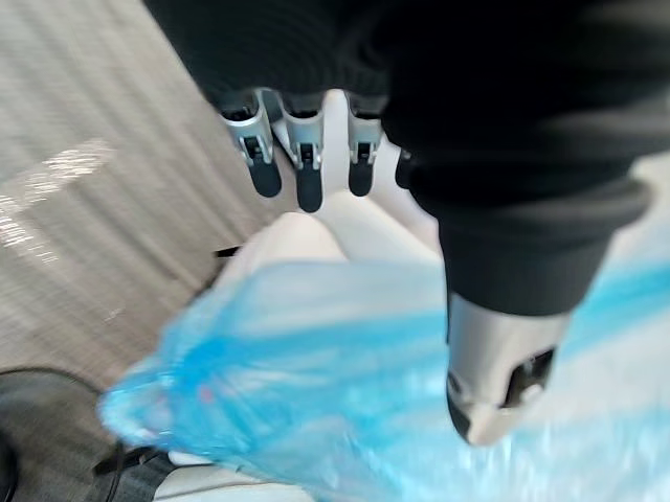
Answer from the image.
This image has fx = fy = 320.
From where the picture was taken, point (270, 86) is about 2.8 inches away.
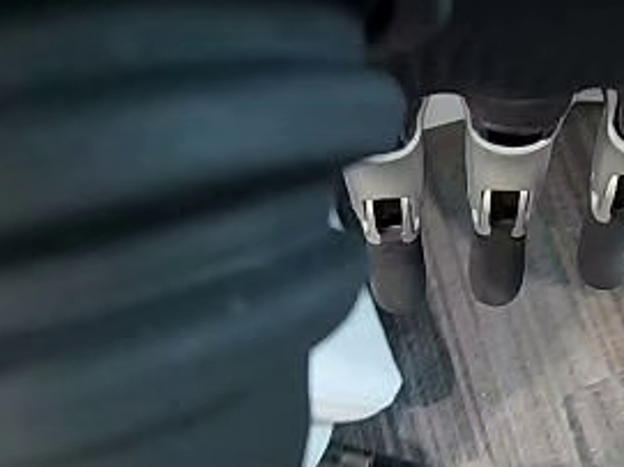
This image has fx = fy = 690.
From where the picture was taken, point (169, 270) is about 2.1 inches away.
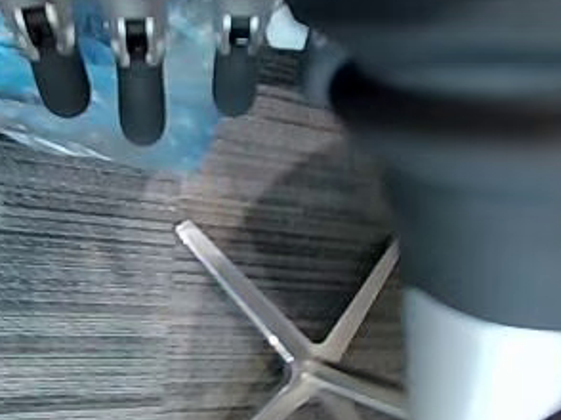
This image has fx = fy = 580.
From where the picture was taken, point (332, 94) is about 3.1 inches away.
